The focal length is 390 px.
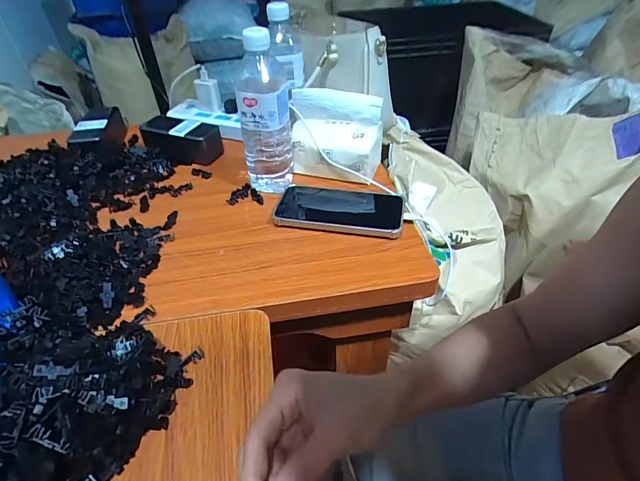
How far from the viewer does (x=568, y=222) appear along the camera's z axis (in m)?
0.86

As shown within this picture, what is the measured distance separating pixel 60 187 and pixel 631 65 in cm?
213.9

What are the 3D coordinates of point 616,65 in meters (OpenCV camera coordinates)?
(1.141, -0.673, 1.502)

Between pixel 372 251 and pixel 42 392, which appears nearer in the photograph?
pixel 42 392

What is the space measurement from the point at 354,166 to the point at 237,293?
9.94 inches

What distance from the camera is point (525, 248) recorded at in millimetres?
930

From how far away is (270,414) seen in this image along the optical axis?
9.15 inches

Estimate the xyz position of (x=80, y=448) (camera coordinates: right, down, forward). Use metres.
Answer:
(-0.169, 0.147, 0.275)

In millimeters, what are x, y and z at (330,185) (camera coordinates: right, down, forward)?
(16, -84, 594)

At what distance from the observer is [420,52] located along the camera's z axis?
1.21 metres

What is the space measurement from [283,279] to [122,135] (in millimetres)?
447

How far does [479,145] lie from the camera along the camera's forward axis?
96.2 cm

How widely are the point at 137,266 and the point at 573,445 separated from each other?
46.9cm

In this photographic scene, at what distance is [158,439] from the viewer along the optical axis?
31.6 cm

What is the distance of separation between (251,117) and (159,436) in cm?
35.9

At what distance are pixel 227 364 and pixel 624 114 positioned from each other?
100.1 cm

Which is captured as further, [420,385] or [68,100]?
[68,100]

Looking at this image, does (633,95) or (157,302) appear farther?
(633,95)

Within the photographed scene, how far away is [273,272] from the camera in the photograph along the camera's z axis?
0.45m

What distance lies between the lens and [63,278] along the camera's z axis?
408mm

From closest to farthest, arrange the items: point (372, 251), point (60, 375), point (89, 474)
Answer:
point (89, 474) → point (60, 375) → point (372, 251)

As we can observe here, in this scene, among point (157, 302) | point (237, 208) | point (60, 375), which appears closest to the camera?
point (60, 375)

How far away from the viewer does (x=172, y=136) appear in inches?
24.09
